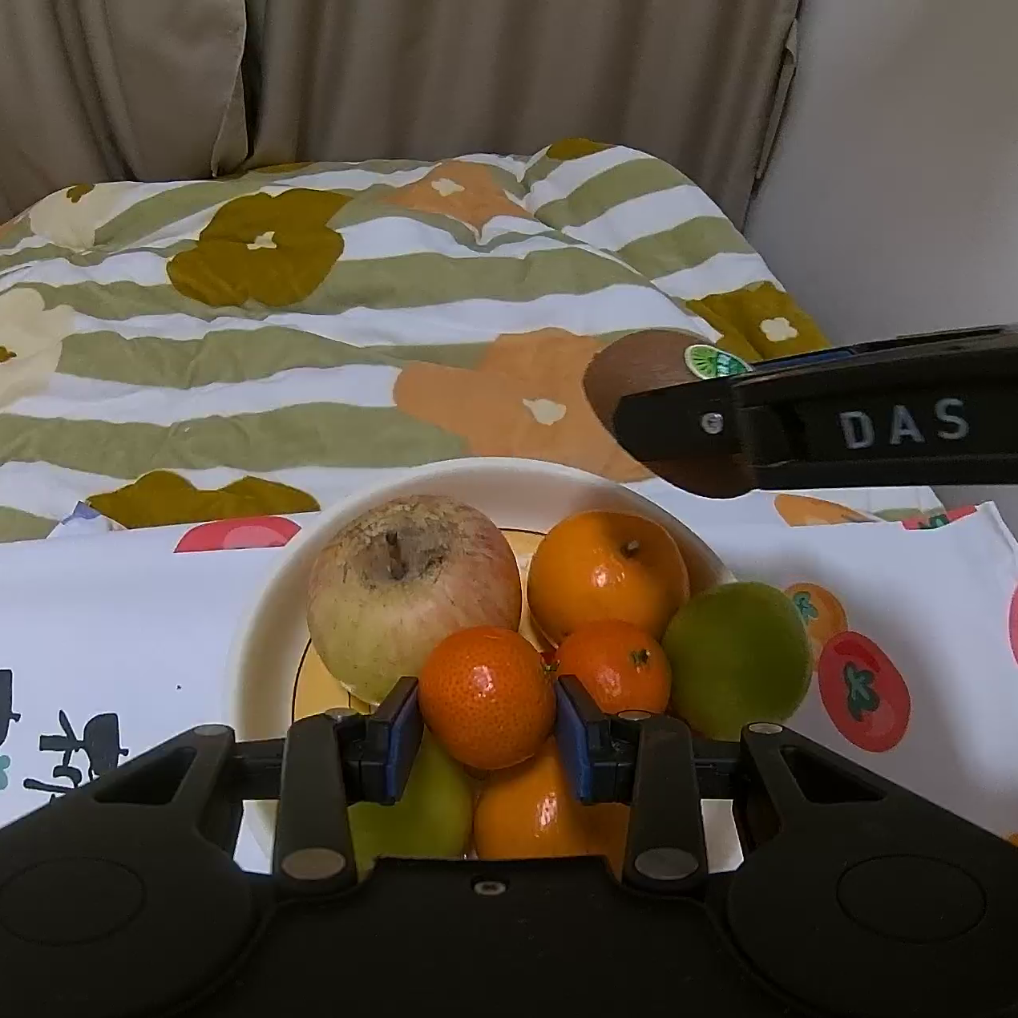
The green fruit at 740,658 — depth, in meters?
Around 0.173 meters.

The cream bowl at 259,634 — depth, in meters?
Around 0.199 meters.

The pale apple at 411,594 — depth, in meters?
Around 0.176 meters.

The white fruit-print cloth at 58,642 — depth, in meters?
Around 0.217 meters.

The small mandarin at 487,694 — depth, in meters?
Around 0.136 meters.

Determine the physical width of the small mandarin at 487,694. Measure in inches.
Around 1.3 inches.

